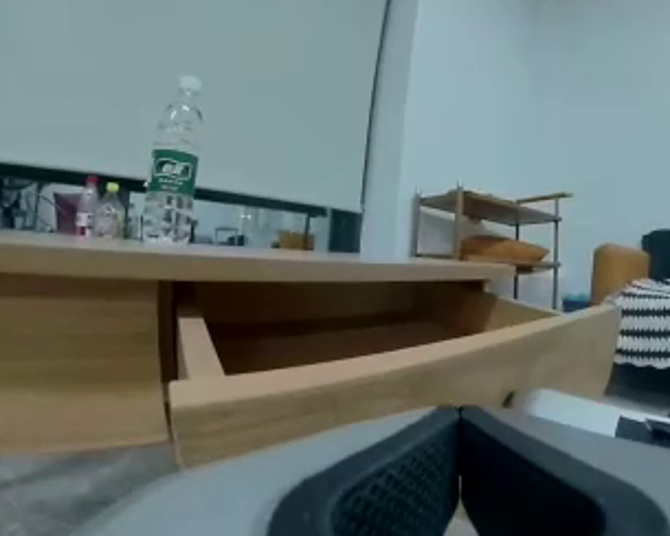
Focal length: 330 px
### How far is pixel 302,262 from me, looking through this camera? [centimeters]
roughly 24.3 cm

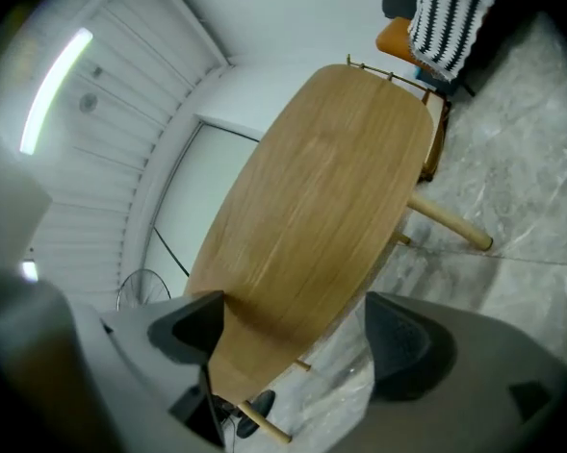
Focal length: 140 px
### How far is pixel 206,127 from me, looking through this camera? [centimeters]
roughly 170.4 cm

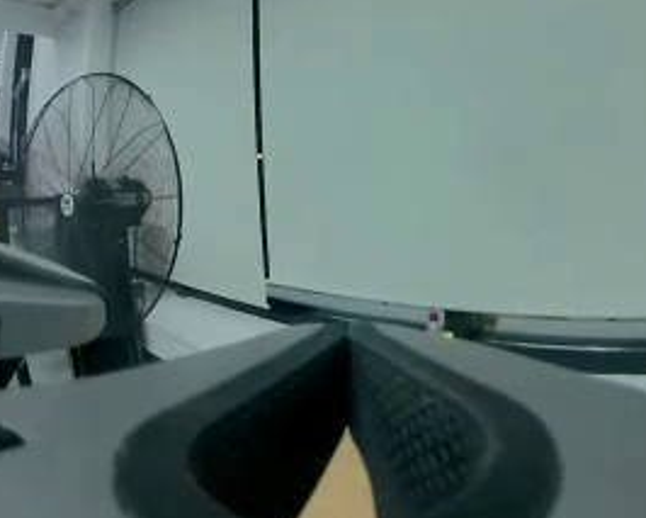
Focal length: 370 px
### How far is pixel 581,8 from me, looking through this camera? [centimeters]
roughly 75.9 cm

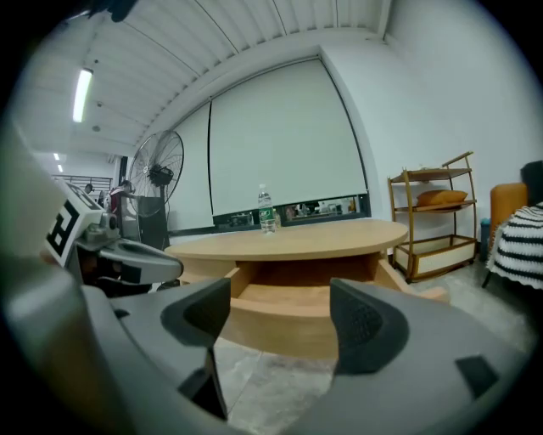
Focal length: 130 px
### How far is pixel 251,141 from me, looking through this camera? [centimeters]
roughly 137.6 cm

